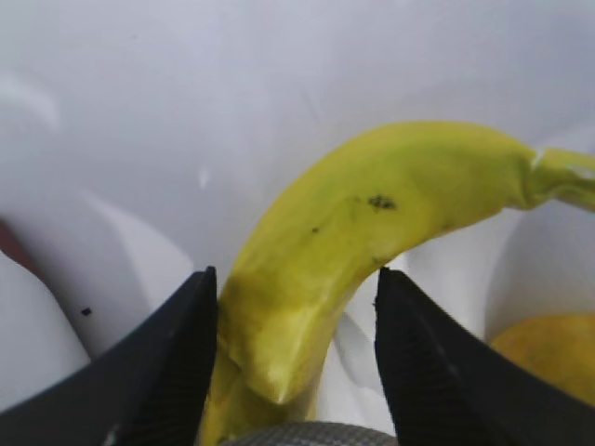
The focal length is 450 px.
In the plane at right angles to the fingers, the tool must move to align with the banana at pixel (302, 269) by 0.2cm right and 1.5cm up.
